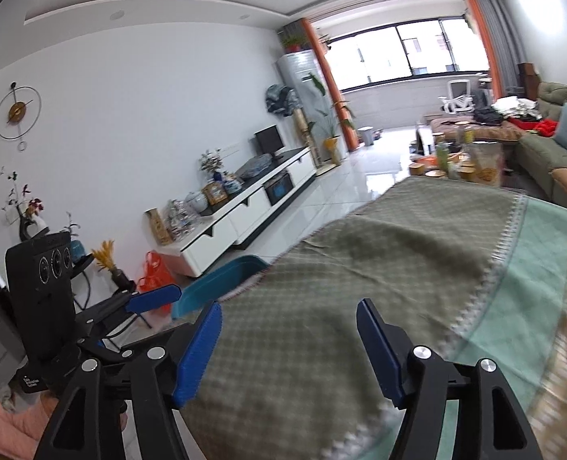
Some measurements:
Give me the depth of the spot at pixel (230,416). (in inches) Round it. 6 inches
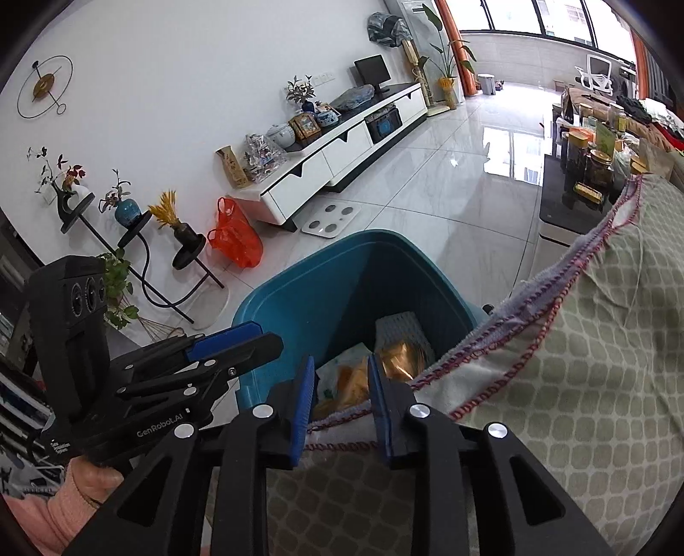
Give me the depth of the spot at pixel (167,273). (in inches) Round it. 50 inches
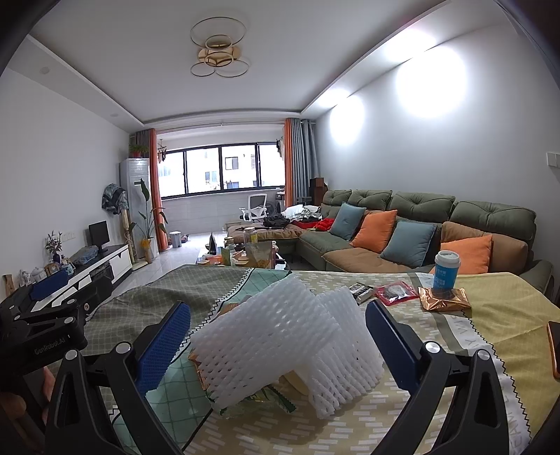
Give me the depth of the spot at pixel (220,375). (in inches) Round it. 6 inches
